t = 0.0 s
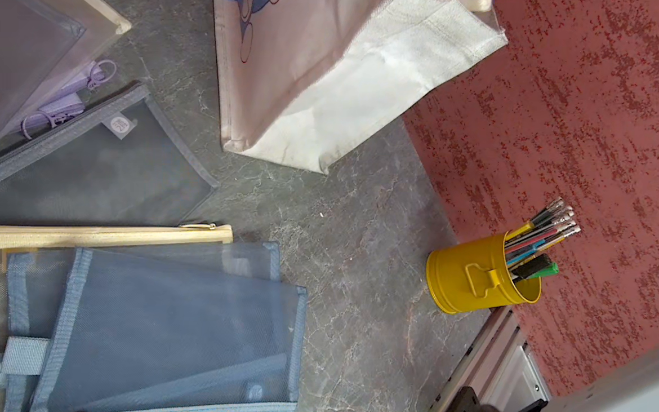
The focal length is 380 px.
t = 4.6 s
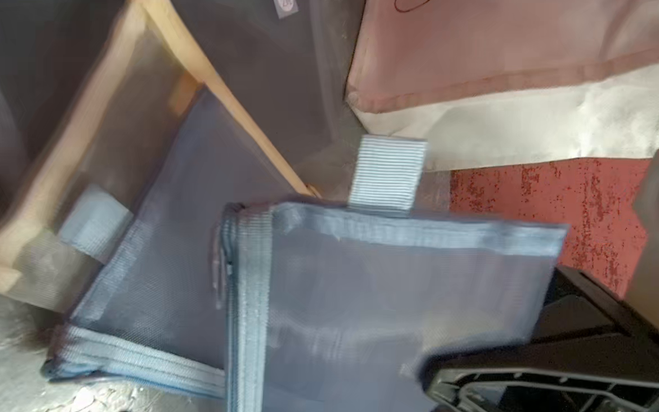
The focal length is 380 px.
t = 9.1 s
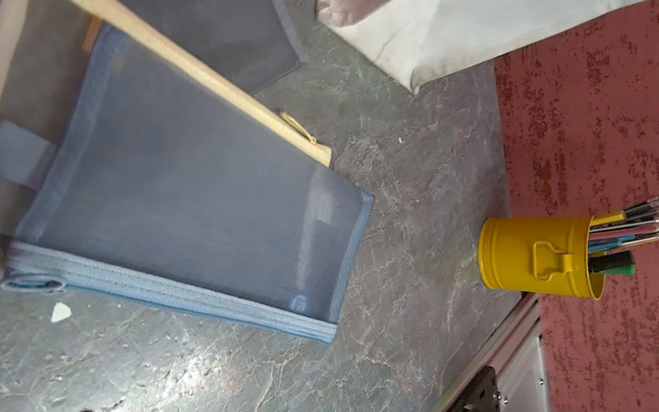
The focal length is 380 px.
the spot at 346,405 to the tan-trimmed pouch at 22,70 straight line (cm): 31.4
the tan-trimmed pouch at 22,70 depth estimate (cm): 15.5
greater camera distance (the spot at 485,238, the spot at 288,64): spot at 485,238
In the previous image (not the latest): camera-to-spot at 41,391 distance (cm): 13.0
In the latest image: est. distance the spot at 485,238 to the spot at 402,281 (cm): 18.7
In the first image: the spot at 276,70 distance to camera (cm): 35.0
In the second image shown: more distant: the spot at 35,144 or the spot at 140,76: spot at 140,76
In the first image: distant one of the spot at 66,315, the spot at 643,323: spot at 643,323
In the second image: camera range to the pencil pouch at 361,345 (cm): 14.5
